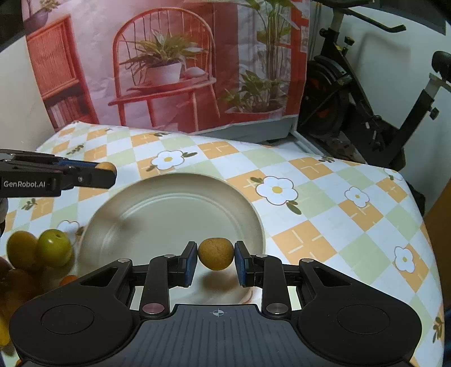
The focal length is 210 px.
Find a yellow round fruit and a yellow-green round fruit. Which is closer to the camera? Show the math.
Yellow round fruit: at (215, 253), depth ≈ 14.0 cm
Yellow-green round fruit: at (53, 249), depth ≈ 17.9 cm
Comparison: 14.0 < 17.9
Answer: yellow round fruit
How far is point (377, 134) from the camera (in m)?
0.701
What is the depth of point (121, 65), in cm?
62.5
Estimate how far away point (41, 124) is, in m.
0.733
